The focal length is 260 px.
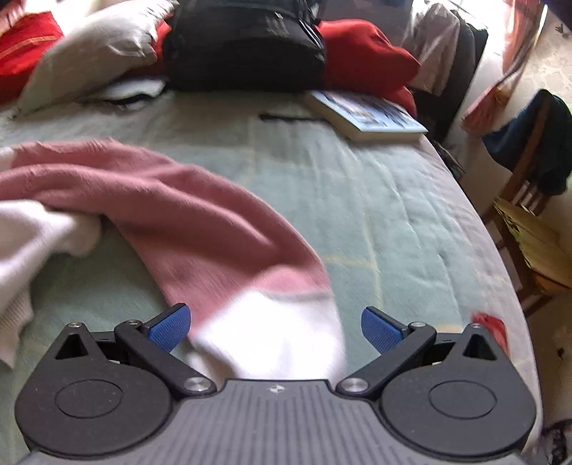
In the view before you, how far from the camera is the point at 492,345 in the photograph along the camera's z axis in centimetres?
6.1

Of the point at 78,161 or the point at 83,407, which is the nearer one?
the point at 83,407

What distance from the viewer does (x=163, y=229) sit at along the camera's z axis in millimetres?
218

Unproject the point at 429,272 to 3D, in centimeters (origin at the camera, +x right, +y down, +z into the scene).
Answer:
(18.8, 3.3, 29.0)

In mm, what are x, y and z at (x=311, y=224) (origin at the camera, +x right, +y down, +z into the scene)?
(38, -24, 294)

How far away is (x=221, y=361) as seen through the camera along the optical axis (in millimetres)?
177

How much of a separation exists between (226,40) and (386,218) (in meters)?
0.40

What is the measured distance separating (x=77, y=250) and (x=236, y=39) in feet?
1.39

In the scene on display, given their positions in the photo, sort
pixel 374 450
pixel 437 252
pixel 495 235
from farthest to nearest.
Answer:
pixel 495 235 > pixel 437 252 > pixel 374 450

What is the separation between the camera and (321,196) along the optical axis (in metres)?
0.33

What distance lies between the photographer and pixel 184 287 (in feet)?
0.68

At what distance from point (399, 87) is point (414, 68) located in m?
0.09

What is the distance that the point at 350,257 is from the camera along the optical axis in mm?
278

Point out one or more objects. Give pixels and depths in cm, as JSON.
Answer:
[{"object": "white cuff", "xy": [272, 340], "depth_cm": 19.2}]

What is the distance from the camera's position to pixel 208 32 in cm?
35.8

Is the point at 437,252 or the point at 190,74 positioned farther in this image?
the point at 190,74

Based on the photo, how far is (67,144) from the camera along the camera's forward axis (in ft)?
0.86

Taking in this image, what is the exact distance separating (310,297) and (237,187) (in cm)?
12.7
